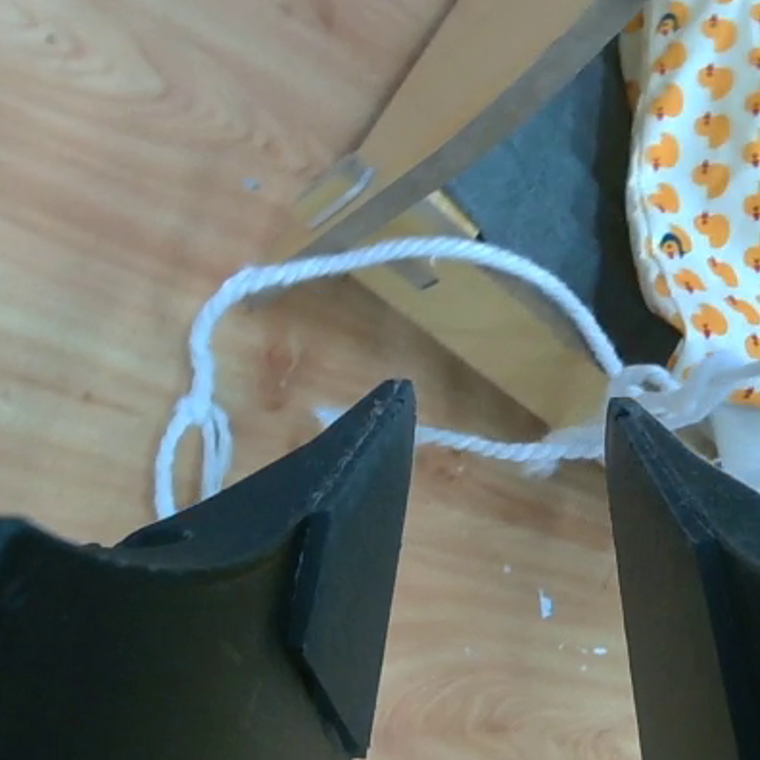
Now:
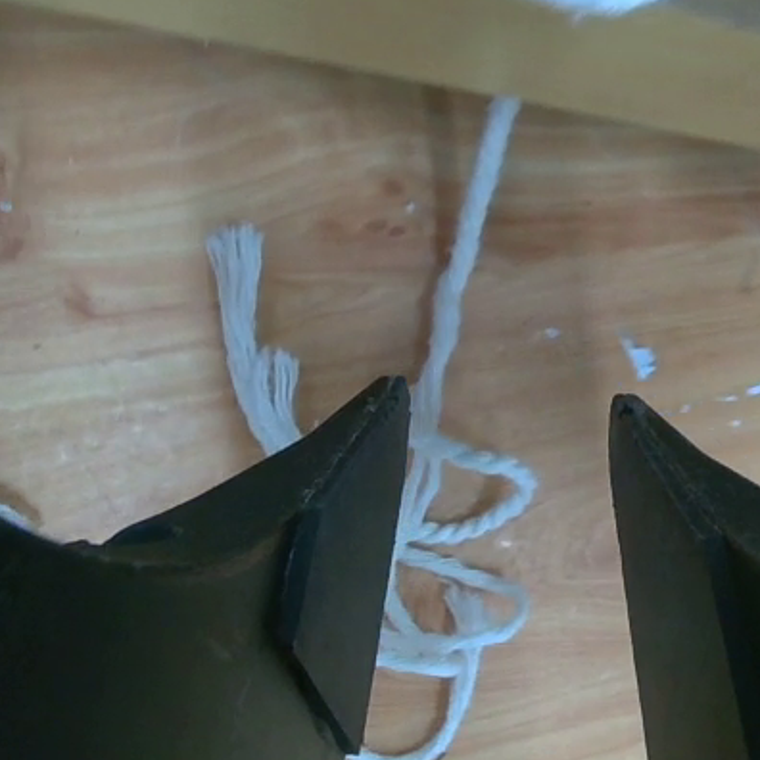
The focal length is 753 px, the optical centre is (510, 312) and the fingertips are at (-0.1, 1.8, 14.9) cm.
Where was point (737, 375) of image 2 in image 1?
[590, 637]
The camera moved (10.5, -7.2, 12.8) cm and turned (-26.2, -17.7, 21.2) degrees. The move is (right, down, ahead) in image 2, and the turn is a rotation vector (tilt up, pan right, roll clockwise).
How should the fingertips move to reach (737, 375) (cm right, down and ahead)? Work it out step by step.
Match in image 1: (590, 637)
Lens distortion: small
Corrected for the turn = (590, 637) rotated by (26.2, 17.7, -21.2) degrees = (879, 197)
Shift in y = 197 − 375 = -178 px
Pixels from centre = 197 − 312 = -115 px
Depth = (focal length × move down − pixels from centre × move ahead) / shift = (753 × (-7.2) − (-115) × 12.8) / (-178) = (-5421.6 − (-1472)) / (-178) = -3949.6 / (-178) = 22.2 cm
Right of the camera = (x − centre x) × depth / focal length = (737 − 510) × 22.2 / 753 = 6.7 cm
Down from the camera = (y − centre y) × depth / focal length = (375 − 312) × 22.2 / 753 = 1.9 cm
Offset = (right, down, depth) − fingertips = (6.7, 1.9, 22.2) − (-0.1, 1.8, 14.9) = (6.8, 0.1, 7.3) cm
Between the fingers? no
